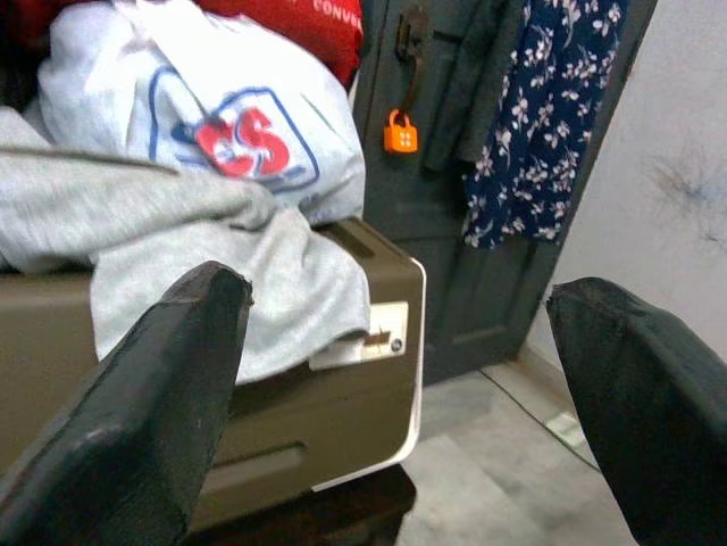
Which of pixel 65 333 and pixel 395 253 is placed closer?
pixel 65 333

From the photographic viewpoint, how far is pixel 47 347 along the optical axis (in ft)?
0.927

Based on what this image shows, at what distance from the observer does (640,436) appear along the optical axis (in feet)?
0.233

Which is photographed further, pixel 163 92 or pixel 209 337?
pixel 163 92

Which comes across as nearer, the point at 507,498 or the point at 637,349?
the point at 637,349

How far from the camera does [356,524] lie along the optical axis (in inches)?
19.26

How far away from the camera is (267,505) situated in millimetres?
387

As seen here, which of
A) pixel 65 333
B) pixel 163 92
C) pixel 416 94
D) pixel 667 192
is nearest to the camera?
pixel 65 333

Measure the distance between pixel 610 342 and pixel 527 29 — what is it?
0.968 meters

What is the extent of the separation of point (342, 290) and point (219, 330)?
27.9 centimetres

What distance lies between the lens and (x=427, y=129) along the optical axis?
954mm

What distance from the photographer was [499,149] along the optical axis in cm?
94.2

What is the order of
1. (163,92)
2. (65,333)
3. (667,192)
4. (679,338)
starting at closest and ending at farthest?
(679,338) → (65,333) → (163,92) → (667,192)

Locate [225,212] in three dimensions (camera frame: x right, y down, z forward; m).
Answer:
(-0.104, -0.043, 0.352)

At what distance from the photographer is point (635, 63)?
3.907 ft

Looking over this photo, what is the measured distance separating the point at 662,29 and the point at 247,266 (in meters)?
1.306

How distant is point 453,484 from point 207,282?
111.4 centimetres

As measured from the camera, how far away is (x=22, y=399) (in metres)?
0.279

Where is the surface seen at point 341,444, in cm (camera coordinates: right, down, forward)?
(-1.8, 15.6, 41.0)

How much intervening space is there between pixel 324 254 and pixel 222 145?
134 mm

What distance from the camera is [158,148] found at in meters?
0.398

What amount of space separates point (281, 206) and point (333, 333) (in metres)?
0.132

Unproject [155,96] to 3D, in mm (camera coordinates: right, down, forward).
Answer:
(-173, -145, 387)
